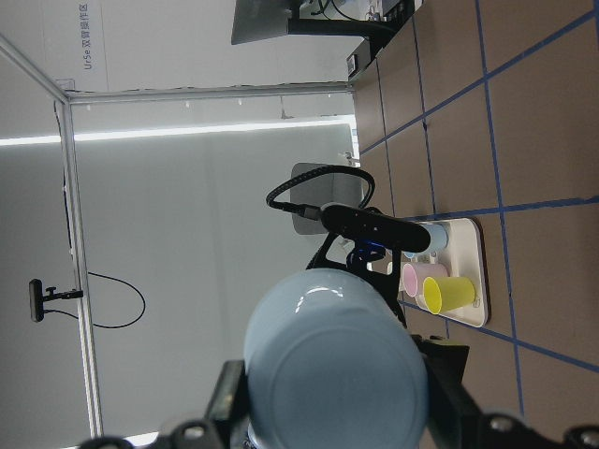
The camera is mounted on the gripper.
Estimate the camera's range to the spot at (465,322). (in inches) 36.4 in or so.
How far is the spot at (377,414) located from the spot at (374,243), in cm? roughly 20.8 cm
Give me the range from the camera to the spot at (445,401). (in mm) About 122 mm.
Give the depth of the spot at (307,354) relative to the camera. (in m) Somewhere near 0.132 m.
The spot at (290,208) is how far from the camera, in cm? The depth is 38.3 cm.
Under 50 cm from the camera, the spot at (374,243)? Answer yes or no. yes
